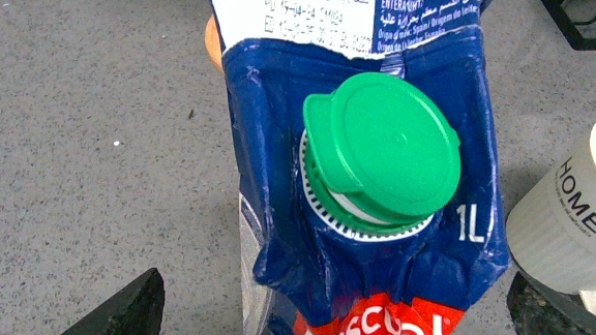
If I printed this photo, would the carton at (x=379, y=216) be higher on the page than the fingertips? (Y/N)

Y

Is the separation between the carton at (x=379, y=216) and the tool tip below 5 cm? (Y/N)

Y

